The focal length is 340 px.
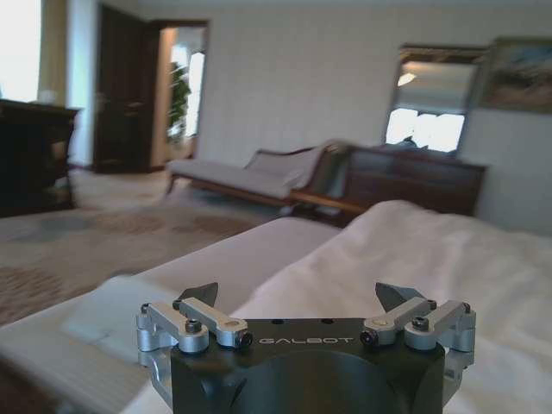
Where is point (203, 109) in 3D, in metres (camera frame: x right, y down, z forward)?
(-0.924, -1.278, 4.211)

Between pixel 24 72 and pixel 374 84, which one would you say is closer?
pixel 374 84

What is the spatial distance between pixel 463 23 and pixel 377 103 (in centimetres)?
97.6

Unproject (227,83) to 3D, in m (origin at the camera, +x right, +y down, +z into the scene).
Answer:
(-0.599, -1.533, 4.035)

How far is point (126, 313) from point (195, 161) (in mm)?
3352

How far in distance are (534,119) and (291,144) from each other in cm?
225.7

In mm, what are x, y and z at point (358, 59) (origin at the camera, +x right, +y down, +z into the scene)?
(814, -1546, 3418)

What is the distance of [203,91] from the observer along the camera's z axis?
13.712 ft

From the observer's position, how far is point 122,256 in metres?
2.024

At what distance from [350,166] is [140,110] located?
2.913 metres

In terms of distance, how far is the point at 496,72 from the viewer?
2.972 m

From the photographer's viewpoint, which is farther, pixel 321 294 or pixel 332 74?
pixel 332 74

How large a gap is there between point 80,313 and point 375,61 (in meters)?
3.466

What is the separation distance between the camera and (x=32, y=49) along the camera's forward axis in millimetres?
3738

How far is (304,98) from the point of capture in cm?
369.3

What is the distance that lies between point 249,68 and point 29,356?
12.608 feet

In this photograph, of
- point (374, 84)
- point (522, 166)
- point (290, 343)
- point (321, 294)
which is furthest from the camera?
point (374, 84)

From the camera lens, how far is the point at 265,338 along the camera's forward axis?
0.128 meters

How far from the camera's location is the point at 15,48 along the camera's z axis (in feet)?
11.859

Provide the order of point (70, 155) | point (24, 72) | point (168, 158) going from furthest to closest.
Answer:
point (168, 158)
point (24, 72)
point (70, 155)

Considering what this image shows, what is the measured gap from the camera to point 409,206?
1.544 m

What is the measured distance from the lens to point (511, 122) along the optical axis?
2983 mm

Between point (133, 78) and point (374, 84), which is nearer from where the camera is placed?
point (374, 84)
